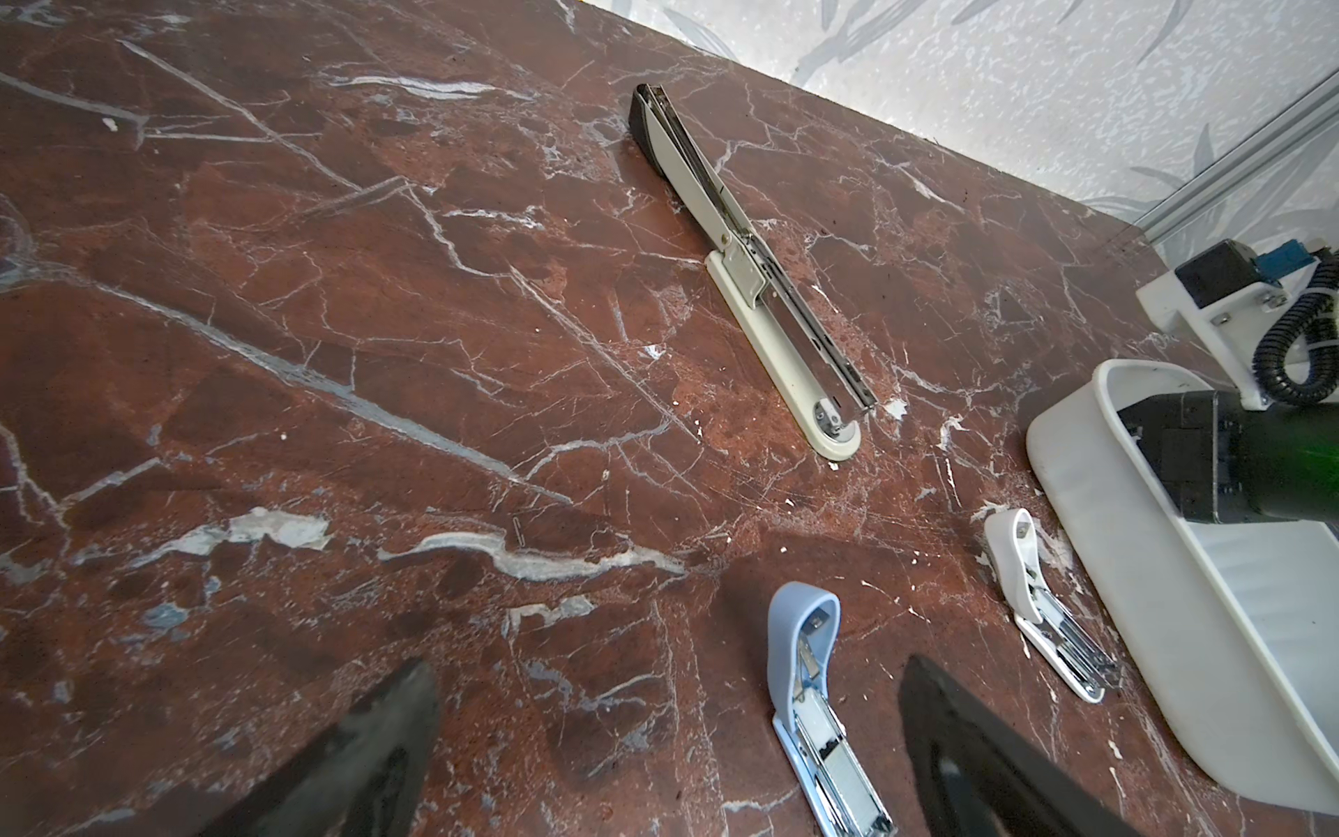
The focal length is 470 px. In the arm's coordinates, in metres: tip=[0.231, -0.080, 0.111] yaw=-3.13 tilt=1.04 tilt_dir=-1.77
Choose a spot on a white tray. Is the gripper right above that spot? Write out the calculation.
White tray: at (1220, 600)
Where the gripper would land: (569, 704)
Gap right in the picture ≈ 0.330 m
Gap up in the picture ≈ 0.042 m
Picture right, in the arm's axes = (cos(yaw), sin(yaw)) = (cos(-3.13), sin(-3.13)) = (-1.000, -0.012)
Picture up, in the arm's axes = (-sin(yaw), cos(yaw)) = (0.012, -1.000)
Move = gap right · picture right + gap up · picture up = 0.330 · (-1.000, -0.012) + 0.042 · (0.012, -1.000) = (-0.329, -0.046) m
New position = tip + move = (0.231, -0.080) + (-0.329, -0.046) = (-0.098, -0.126) m
Length of the move = √((-0.329)² + (-0.046)²) = 0.332 m
Lined up (within 0.02 m)? 0.332 ≥ 0.02, so no
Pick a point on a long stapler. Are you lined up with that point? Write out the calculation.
Long stapler: at (750, 277)
Where the gripper would land: (569, 704)
Gap right in the picture ≈ 0.089 m
Gap up in the picture ≈ 0.220 m
Picture right, in the arm's axes = (cos(yaw), sin(yaw)) = (cos(-3.13), sin(-3.13)) = (-1.000, -0.012)
Picture up, in the arm's axes = (-sin(yaw), cos(yaw)) = (0.012, -1.000)
Move = gap right · picture right + gap up · picture up = 0.089 · (-1.000, -0.012) + 0.220 · (0.012, -1.000) = (-0.086, -0.221) m
New position = tip + move = (0.231, -0.080) + (-0.086, -0.221) = (0.145, -0.301) m
Length of the move = √((-0.086)² + (-0.221)²) = 0.237 m
Lined up (within 0.02 m)? 0.237 ≥ 0.02, so no
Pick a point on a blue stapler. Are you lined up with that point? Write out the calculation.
Blue stapler: at (806, 612)
Where the gripper would land: (569, 704)
Gap right in the picture ≈ 0.070 m
Gap up in the picture ≈ 0.025 m
Picture right, in the arm's axes = (cos(yaw), sin(yaw)) = (cos(-3.13), sin(-3.13)) = (-1.000, -0.012)
Picture up, in the arm's axes = (-sin(yaw), cos(yaw)) = (0.012, -1.000)
Move = gap right · picture right + gap up · picture up = 0.070 · (-1.000, -0.012) + 0.025 · (0.012, -1.000) = (-0.070, -0.026) m
New position = tip + move = (0.231, -0.080) + (-0.070, -0.026) = (0.161, -0.106) m
Length of the move = √((-0.070)² + (-0.026)²) = 0.075 m
Lined up (within 0.02 m)? 0.075 ≥ 0.02, so no
